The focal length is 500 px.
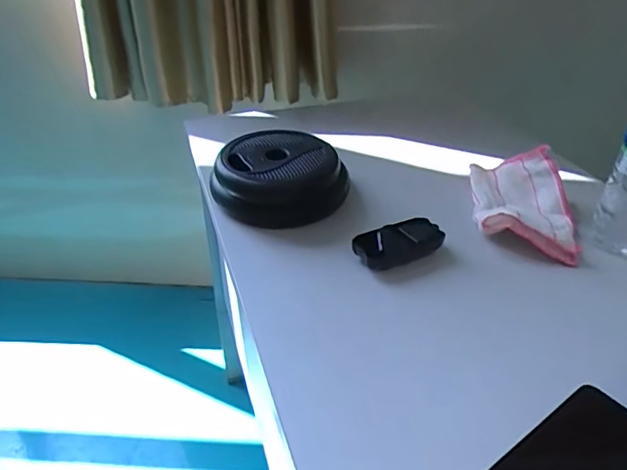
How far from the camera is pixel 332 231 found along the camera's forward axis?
0.705 m

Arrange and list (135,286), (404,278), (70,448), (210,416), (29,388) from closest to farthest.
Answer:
(404,278), (70,448), (210,416), (29,388), (135,286)

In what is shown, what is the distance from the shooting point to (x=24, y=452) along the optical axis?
117.4 centimetres

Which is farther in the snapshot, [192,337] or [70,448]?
[192,337]

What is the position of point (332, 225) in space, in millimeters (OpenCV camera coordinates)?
(28, -13, 703)

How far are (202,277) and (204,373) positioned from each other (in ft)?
1.795

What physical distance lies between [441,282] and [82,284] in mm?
1375

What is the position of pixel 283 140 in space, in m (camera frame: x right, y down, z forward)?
(-0.042, -0.134, 0.704)

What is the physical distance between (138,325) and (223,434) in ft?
1.404

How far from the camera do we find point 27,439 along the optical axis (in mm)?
1196

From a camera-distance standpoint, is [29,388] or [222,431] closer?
[222,431]

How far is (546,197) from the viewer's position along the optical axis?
2.268 ft

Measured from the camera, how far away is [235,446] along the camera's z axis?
119.9 centimetres

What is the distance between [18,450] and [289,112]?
1013 mm

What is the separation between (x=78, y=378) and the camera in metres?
1.434

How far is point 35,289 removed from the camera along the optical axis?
1597 mm

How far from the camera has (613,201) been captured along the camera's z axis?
60.1 centimetres

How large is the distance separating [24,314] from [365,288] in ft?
4.383

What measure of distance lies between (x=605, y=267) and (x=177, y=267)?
5.225 feet

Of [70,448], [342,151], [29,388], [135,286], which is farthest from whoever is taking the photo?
[135,286]

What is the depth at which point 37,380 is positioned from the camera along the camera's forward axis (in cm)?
145.2

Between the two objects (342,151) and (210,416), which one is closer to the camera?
(342,151)

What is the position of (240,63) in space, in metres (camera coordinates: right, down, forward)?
(-0.150, -0.353, 1.022)
